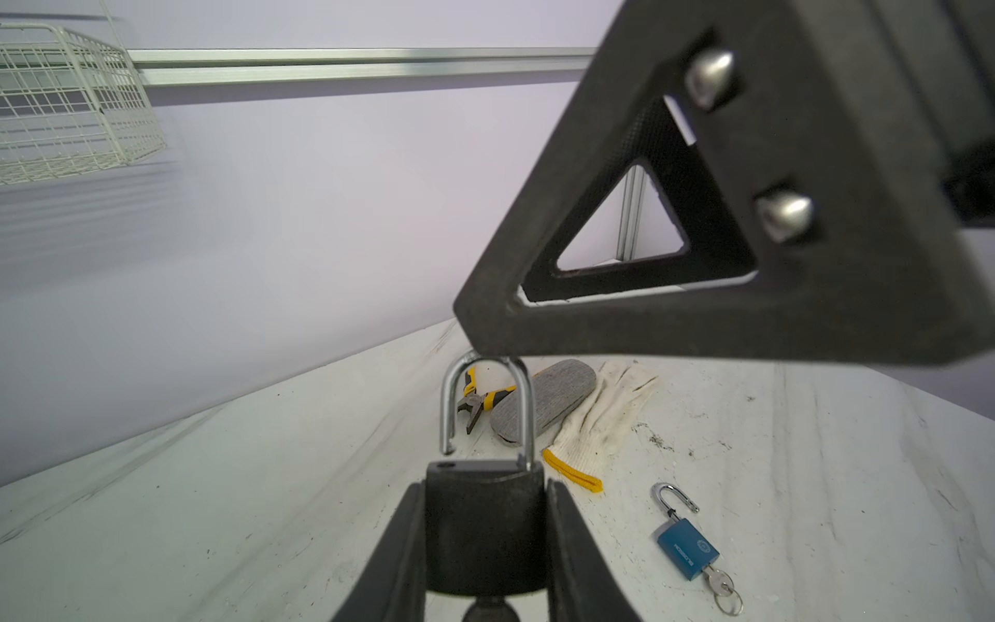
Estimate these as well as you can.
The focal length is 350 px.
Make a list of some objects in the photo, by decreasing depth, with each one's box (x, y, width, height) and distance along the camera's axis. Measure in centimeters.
- white work glove: [543, 361, 114, 132], 40.4 cm
- blue padlock: [653, 483, 66, 97], 30.7 cm
- silver key: [703, 564, 41, 52], 28.9 cm

